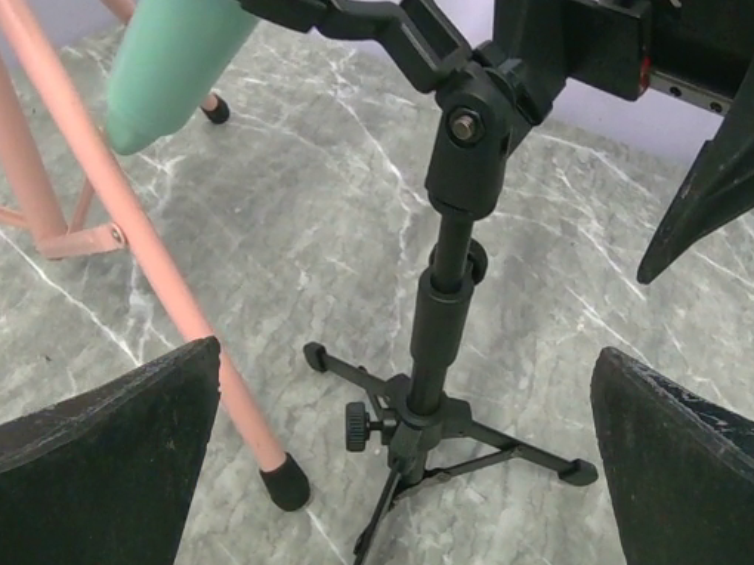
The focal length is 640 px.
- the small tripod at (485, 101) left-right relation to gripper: right
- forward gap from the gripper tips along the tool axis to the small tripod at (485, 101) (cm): 5.9
